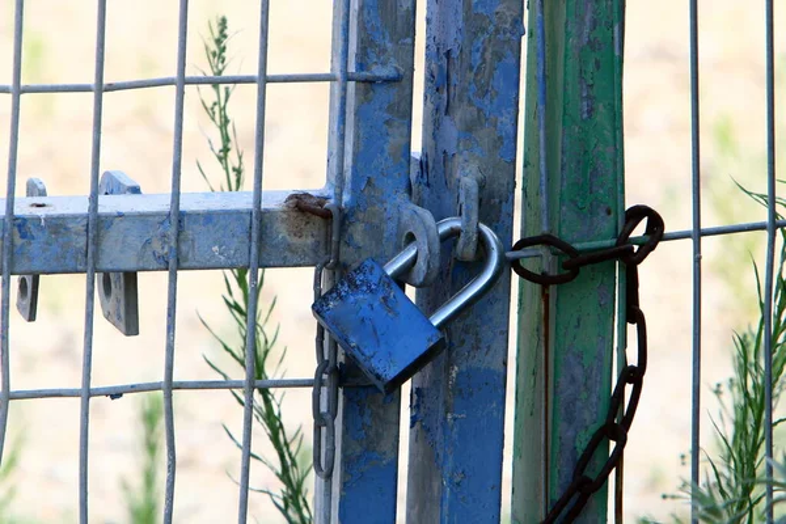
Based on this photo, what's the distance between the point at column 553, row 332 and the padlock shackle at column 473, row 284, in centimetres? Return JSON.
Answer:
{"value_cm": 9.9}
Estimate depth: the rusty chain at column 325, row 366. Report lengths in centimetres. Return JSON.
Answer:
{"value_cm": 113.7}
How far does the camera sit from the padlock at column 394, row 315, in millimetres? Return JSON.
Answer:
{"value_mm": 1099}
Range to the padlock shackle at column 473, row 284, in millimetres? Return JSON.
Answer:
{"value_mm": 1128}
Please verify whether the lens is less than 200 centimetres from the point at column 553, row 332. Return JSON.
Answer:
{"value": true}
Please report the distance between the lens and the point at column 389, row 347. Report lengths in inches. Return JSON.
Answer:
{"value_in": 43.1}
